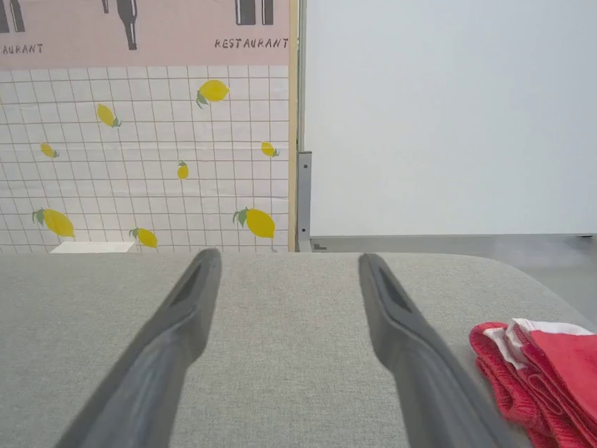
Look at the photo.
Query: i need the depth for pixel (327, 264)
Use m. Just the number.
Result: 0.457
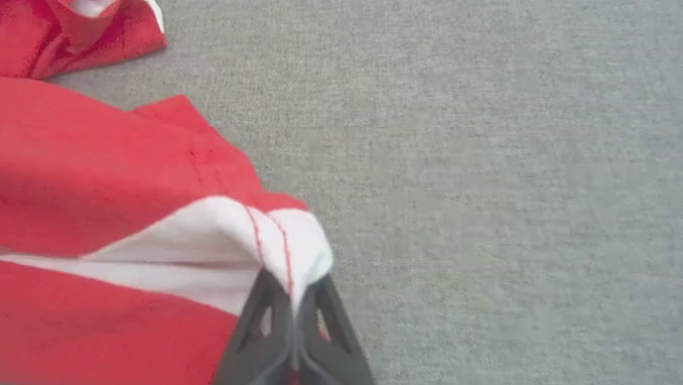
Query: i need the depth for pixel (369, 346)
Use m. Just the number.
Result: 0.142
